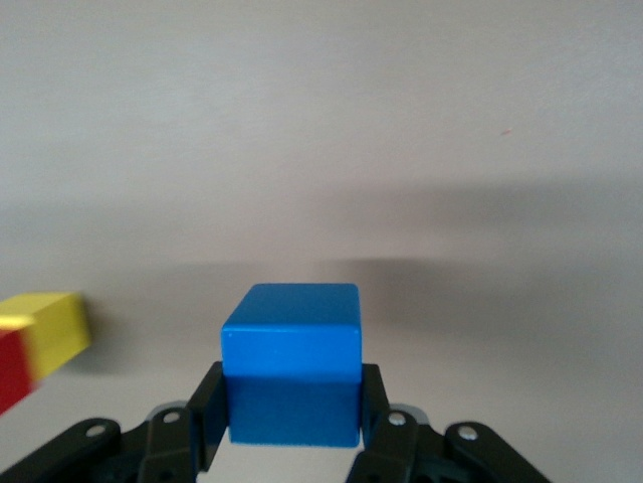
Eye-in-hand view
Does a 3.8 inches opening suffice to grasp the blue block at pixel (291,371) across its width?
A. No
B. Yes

B

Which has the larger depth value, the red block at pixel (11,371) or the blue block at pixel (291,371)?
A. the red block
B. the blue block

A

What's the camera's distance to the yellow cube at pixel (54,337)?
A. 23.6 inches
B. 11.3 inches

B

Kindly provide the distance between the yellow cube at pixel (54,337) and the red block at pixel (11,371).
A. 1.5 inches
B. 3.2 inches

A

